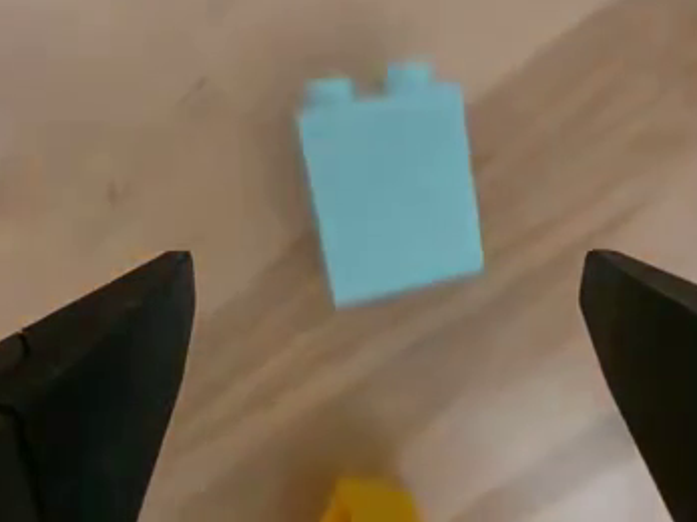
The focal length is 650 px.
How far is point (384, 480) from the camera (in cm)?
16.7
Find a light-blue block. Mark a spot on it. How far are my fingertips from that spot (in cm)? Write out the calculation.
Where the fingertips would meet: at (399, 282), depth ≈ 11.0 cm
Light-blue block: at (388, 193), depth ≈ 12.5 cm
Forward = object depth − fingertip depth = 12.5 − 11.0 = 1.5 cm
Right of the fingertips ≈ -0.1 cm
Down from the fingertips ≈ -1.4 cm
Total distance = √(forward² + right² + down²) = √(1.5² + (-0.1)² + (-1.4)²) = 2.1 cm
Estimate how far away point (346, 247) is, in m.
0.126
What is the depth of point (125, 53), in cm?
13.2
